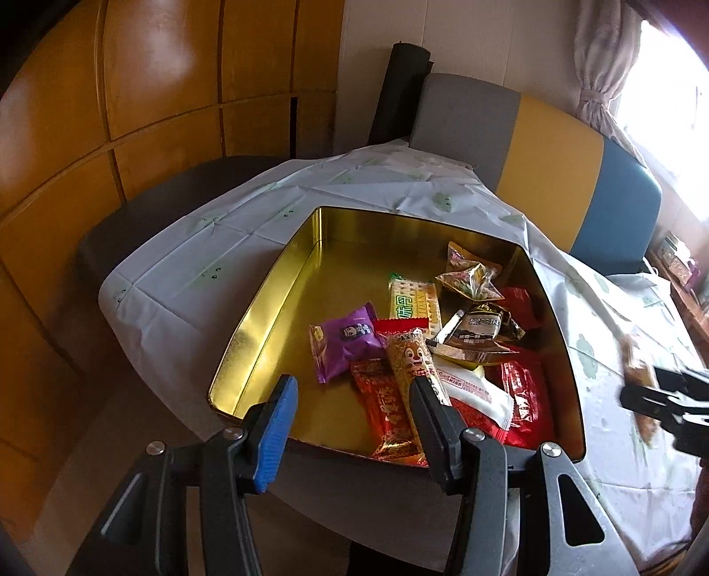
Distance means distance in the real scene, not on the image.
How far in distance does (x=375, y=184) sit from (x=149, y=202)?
0.51m

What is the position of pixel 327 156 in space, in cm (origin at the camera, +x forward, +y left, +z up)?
(128.4, 13.0, 81.6)

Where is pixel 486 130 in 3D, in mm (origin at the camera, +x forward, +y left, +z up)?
(731, -482, 643)

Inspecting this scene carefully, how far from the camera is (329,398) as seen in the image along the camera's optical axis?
0.674ft

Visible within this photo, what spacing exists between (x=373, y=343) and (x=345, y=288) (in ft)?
0.34

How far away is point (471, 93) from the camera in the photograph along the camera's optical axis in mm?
687

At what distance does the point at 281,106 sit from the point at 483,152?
0.79 meters

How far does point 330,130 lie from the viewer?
3.908ft

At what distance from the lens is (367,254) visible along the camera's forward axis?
13.21 inches

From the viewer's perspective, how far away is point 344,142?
49.42 inches

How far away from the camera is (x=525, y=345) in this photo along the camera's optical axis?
0.792ft

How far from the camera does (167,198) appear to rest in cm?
46.1

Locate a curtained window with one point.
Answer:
(665, 89)

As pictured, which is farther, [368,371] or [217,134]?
[217,134]

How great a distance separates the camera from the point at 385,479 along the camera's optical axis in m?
0.17

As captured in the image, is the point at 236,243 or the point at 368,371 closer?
the point at 368,371

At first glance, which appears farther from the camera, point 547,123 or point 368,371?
point 547,123

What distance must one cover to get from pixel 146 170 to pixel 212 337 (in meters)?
0.63
